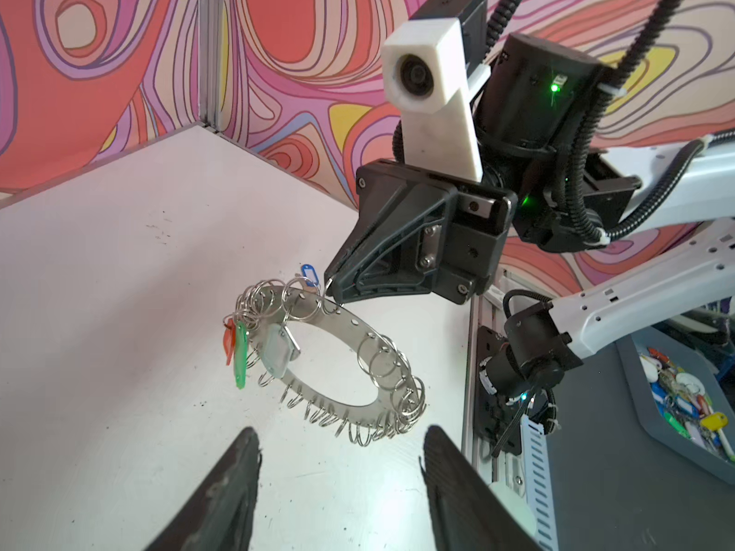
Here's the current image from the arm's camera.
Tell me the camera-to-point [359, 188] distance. That's 22 centimeters.
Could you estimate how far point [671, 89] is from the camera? Looks like 50 centimeters.
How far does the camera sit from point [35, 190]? Estimated at 43 centimeters.
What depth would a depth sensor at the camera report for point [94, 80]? Looks like 47 centimeters.
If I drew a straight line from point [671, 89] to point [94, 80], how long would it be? Approximately 91 centimeters.
